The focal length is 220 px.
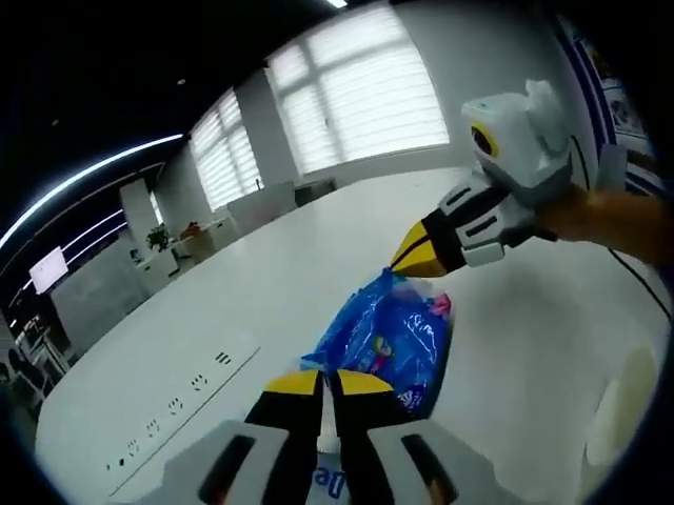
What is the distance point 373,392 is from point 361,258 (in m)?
0.27

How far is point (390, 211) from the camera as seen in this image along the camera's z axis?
54.3 cm

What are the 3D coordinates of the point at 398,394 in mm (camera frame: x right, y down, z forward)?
(38, 73, 110)

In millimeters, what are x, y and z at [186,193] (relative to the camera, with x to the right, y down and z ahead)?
(-3208, -1636, 3904)

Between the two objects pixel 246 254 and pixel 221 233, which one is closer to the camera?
pixel 246 254

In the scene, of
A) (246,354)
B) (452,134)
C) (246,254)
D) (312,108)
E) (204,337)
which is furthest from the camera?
(312,108)

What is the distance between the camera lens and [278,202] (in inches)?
60.06

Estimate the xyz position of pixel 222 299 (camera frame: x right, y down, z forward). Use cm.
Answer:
(-19.7, 5.6, 35.8)

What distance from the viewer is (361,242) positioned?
1.323 feet

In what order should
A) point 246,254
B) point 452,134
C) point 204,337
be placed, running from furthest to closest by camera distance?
point 452,134 → point 246,254 → point 204,337

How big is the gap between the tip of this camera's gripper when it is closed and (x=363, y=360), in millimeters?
21

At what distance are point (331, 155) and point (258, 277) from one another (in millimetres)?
2116

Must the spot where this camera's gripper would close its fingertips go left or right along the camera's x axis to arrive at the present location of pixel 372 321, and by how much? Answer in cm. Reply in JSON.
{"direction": "right", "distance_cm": 2.7}

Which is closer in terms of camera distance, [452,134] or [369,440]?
[369,440]

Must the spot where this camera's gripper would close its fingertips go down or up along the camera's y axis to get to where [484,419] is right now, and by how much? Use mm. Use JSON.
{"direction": "down", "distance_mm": 43}

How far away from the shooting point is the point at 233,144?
108.26 inches

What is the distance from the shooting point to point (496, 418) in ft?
0.28

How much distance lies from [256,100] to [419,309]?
10.149ft

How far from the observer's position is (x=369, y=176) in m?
2.05

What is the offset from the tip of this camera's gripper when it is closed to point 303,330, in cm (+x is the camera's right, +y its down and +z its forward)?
(-2.9, 1.6, 10.2)

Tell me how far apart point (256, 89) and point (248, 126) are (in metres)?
0.54

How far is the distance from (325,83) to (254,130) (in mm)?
1174

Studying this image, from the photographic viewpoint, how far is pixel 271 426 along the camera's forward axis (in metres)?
0.06

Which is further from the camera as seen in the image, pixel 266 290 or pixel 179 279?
pixel 179 279

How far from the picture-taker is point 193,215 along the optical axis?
13.498 feet

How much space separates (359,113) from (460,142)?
98.6 cm

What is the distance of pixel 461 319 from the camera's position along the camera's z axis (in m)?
0.17
